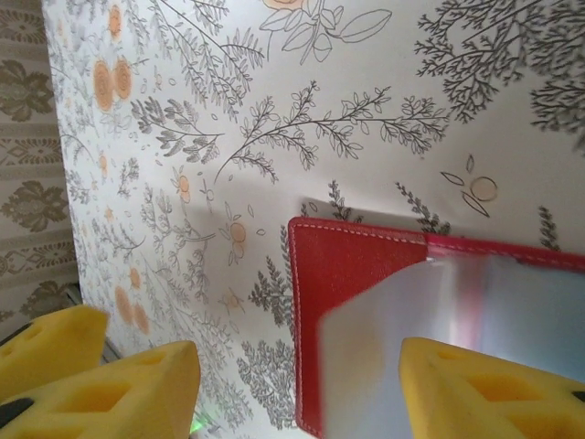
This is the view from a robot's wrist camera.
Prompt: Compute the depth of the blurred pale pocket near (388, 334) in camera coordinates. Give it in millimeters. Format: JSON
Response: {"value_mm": 134}

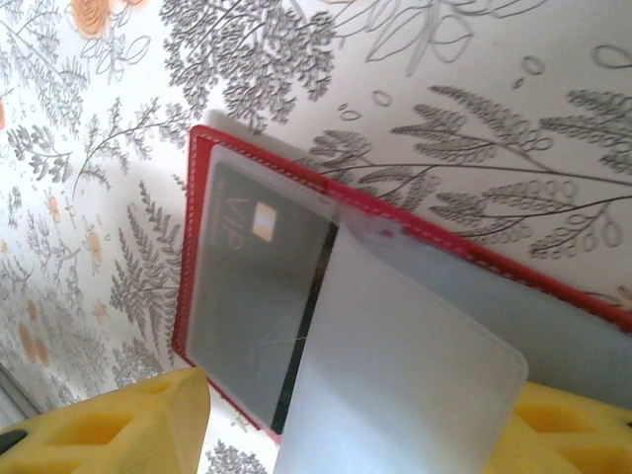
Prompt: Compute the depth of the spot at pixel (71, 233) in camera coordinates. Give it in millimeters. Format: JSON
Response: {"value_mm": 243}

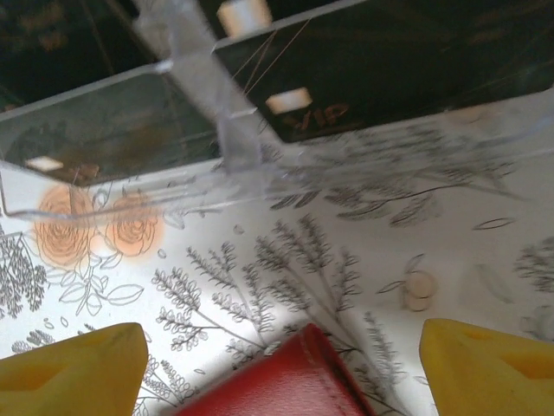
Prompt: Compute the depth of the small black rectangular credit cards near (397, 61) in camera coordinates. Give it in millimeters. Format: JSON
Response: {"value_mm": 86}

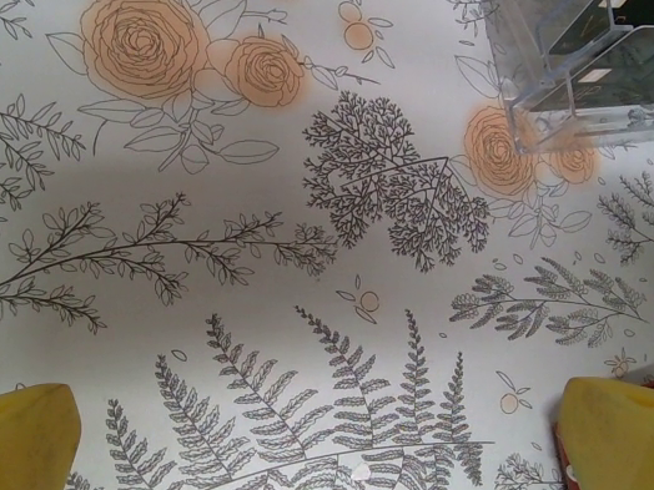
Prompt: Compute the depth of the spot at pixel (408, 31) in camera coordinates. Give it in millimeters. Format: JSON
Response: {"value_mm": 196}

